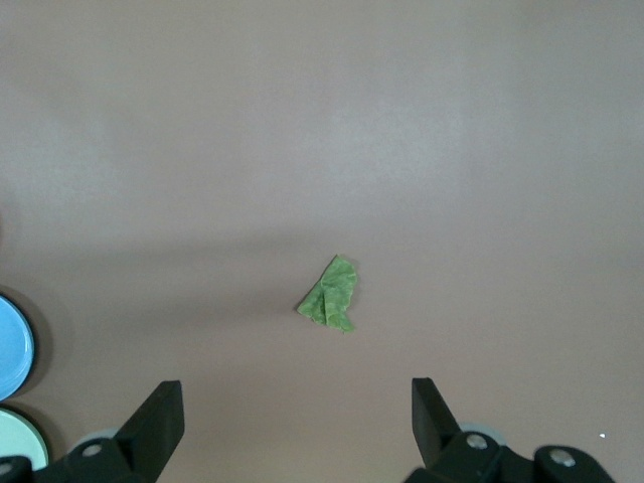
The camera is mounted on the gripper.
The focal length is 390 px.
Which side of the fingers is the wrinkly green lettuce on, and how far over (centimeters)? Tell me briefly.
Just about 2.5 centimetres right.

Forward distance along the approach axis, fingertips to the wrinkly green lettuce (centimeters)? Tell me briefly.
That'd be 43.9 centimetres.

